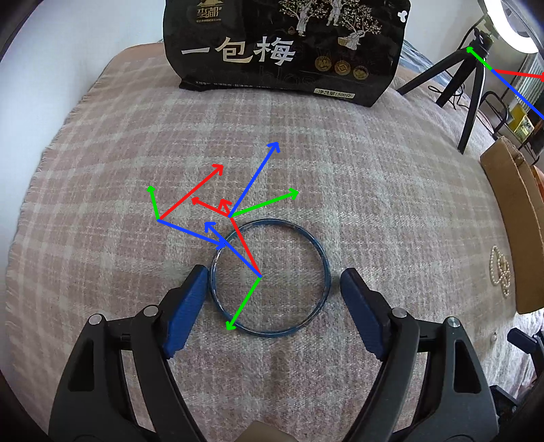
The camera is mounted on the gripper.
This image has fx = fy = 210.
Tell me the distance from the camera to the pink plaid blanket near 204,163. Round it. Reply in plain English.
Roughly 6 in.

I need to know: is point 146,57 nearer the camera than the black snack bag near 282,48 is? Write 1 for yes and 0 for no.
0

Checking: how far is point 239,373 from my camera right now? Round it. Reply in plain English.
4 in or so.

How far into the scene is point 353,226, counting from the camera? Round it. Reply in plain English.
The depth is 5 in.

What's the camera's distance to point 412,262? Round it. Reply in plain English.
About 5 in from the camera.

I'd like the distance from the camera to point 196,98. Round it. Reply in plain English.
I'd say 7 in.

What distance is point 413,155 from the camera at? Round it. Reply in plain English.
7 in from the camera.

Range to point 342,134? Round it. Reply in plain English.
Approximately 7 in.

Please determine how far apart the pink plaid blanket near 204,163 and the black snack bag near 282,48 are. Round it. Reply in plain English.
5 in or so.

